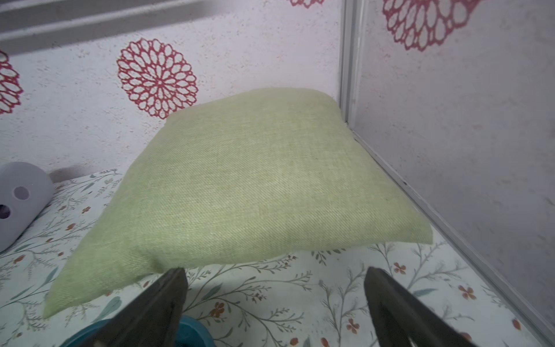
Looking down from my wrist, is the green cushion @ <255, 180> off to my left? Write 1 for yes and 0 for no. 1
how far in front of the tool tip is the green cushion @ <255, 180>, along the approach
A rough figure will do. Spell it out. thirteen centimetres
